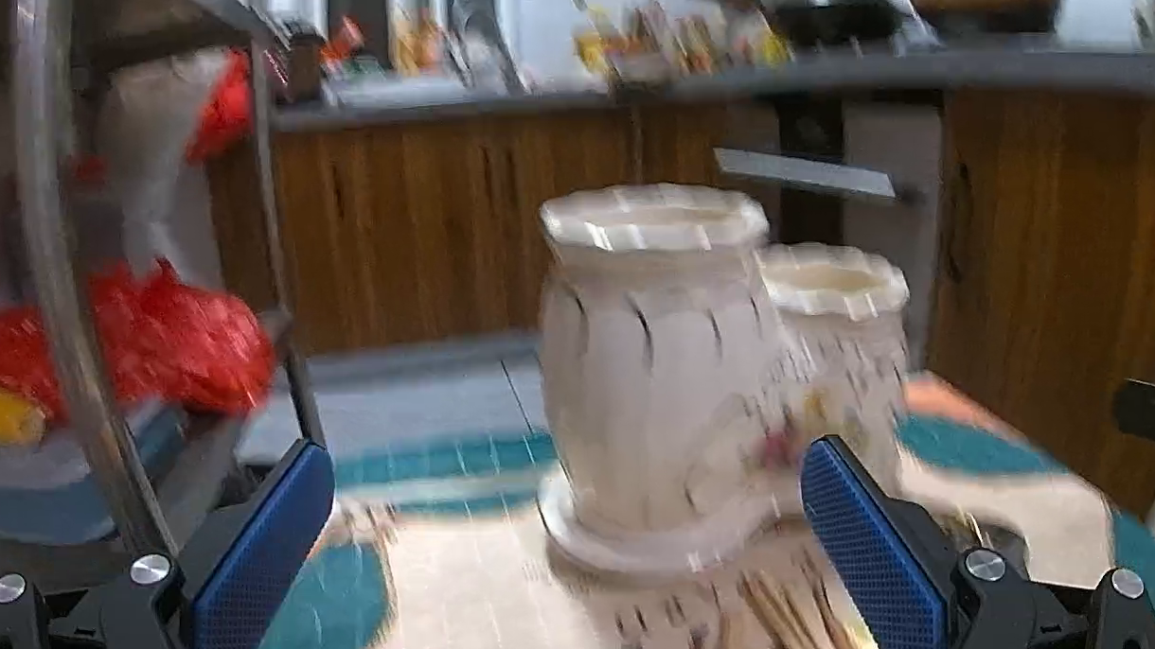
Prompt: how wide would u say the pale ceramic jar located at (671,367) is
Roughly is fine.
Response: About 9 centimeters

